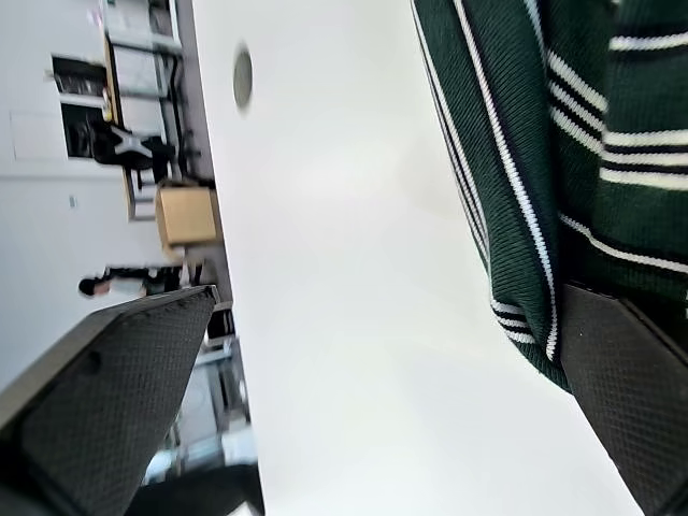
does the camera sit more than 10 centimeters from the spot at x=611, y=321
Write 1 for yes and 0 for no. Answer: 0
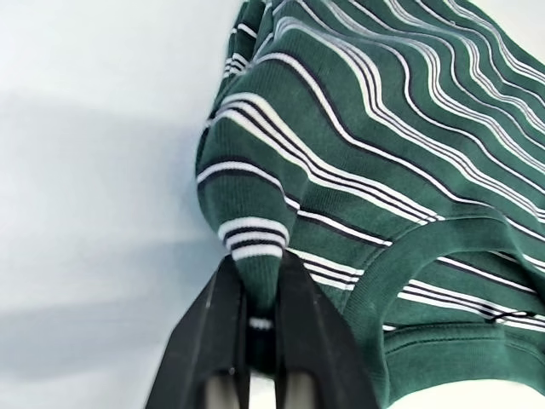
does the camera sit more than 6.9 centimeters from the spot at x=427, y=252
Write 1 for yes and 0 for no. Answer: 1
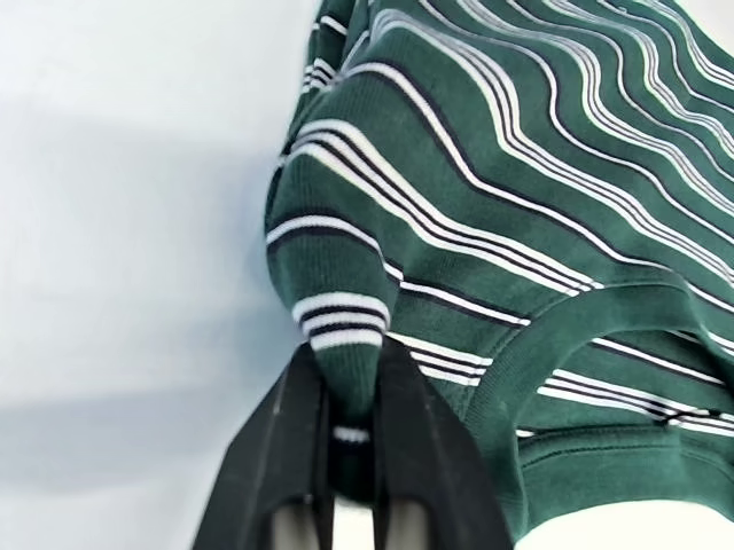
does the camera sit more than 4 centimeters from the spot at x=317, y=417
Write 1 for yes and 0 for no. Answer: 1
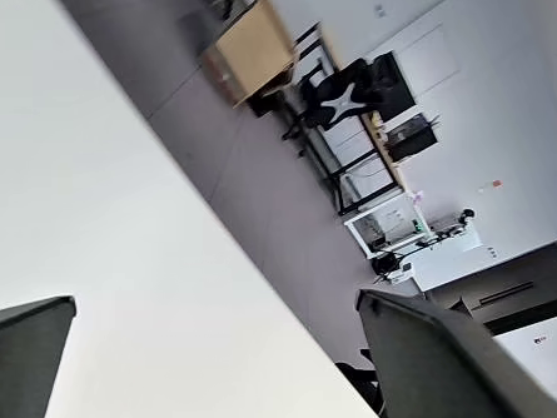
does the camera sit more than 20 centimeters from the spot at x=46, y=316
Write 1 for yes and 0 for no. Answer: 0
